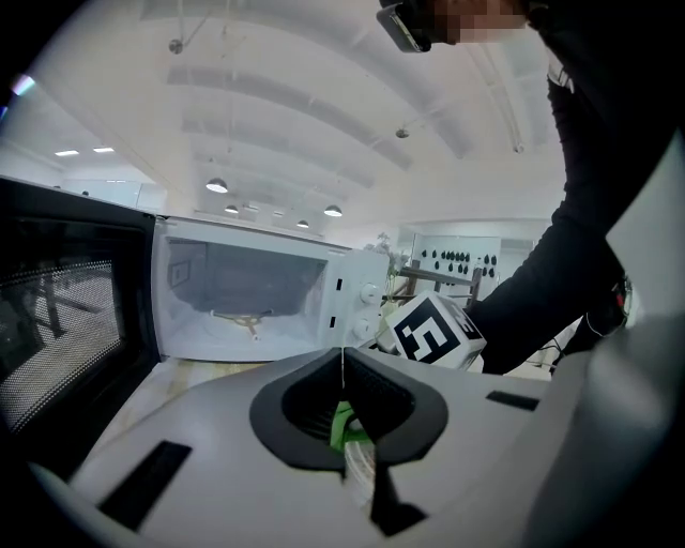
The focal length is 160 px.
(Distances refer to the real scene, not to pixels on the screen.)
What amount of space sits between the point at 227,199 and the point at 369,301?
6.496 metres

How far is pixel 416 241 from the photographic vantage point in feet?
15.999

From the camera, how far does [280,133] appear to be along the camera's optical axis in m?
2.780

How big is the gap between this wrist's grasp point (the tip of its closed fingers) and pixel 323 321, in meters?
0.216

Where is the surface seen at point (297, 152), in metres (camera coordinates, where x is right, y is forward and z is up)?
(-1.075, 3.378, 2.903)

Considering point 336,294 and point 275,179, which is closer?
point 336,294

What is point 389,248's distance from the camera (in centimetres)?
48.7

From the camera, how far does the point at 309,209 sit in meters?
5.840

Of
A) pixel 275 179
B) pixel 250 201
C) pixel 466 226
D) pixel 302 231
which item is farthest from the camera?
pixel 302 231

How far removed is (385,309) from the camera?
50.4 cm

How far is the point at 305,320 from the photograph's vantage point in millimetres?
377

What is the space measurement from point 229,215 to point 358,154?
4.931 metres

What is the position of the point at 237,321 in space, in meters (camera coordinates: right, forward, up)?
(-0.248, 0.340, -0.121)

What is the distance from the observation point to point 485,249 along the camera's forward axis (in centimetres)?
342.7

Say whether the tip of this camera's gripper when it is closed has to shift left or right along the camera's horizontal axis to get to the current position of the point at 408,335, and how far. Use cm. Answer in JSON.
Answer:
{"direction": "right", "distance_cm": 5.8}

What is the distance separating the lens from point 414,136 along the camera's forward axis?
2.423m

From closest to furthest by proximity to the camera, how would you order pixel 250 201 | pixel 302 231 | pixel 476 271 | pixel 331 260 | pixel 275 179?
pixel 331 260
pixel 476 271
pixel 275 179
pixel 250 201
pixel 302 231

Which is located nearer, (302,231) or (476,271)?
(476,271)

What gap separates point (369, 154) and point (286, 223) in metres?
3.959

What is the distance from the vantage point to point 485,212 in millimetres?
2218

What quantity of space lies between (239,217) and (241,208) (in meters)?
0.453

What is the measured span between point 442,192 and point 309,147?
3.114 metres

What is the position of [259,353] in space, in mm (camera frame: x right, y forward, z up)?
(-154, 269, -157)

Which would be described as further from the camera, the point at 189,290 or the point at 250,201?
the point at 250,201

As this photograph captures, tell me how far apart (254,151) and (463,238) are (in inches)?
236.87

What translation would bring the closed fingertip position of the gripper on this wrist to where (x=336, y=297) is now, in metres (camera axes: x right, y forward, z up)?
(-0.017, 0.210, 0.002)

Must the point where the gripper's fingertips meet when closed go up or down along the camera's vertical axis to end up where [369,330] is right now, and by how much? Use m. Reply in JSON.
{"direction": "down", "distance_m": 0.067}
